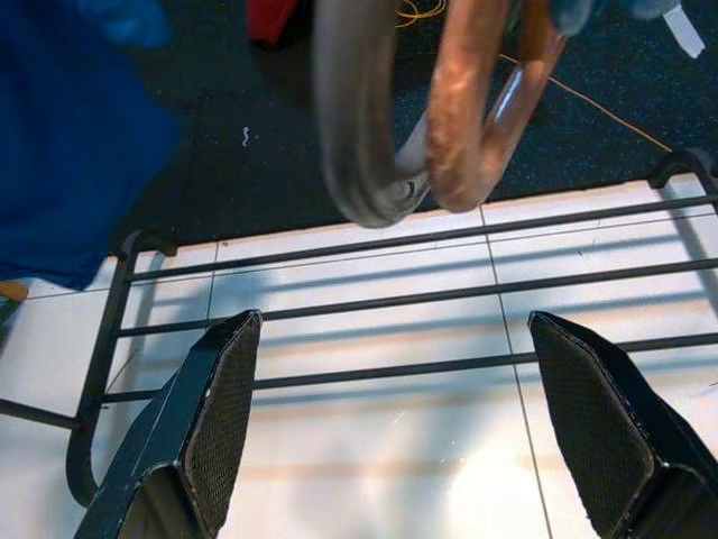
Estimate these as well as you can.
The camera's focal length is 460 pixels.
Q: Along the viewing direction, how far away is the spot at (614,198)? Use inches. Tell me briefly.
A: From the viewpoint of this photo, the spot at (614,198) is 31.1 inches away.
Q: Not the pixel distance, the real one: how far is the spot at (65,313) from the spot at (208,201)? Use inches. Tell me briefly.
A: The Euclidean distance from the spot at (65,313) to the spot at (208,201) measures 14.0 inches.
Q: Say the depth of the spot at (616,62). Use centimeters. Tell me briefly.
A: The camera sees the spot at (616,62) at a depth of 92.2 centimeters.
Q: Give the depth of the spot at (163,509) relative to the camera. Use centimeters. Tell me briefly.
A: The distance between the lens and the spot at (163,509) is 6.6 centimeters.
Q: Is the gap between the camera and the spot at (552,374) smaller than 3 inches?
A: no
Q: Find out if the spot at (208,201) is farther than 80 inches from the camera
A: no
